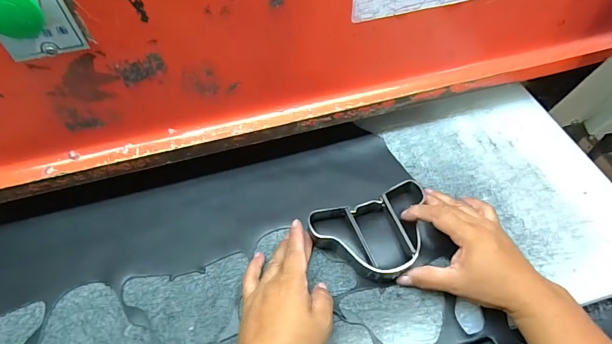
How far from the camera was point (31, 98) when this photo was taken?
34.5 cm

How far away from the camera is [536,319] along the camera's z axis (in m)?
0.326

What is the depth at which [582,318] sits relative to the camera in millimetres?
324

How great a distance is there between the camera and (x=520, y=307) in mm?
335

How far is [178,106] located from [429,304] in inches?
13.40

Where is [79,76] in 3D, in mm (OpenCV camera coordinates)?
(-209, -88, 341)

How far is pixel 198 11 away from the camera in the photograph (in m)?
0.327

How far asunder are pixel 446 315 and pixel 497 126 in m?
0.285

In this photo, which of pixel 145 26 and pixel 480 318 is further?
pixel 480 318

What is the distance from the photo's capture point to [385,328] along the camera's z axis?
37.2 cm

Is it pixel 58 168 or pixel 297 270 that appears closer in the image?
pixel 297 270

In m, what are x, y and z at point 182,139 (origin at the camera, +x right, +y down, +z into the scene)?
(-0.142, -0.037, 0.424)

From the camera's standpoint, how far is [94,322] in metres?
0.380

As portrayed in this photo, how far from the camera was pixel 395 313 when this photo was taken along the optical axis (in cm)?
38.2

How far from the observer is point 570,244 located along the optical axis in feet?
1.388

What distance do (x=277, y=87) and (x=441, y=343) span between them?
31.9cm

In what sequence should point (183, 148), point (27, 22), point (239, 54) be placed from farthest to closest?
1. point (183, 148)
2. point (239, 54)
3. point (27, 22)

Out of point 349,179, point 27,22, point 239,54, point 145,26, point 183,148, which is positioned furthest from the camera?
point 349,179

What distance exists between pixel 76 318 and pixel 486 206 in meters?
0.461

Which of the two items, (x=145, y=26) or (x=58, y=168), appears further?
(x=58, y=168)

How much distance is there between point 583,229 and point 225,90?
44.4cm

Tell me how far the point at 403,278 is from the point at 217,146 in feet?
0.845

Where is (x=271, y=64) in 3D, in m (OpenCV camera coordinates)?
(-0.037, -0.115, 0.396)
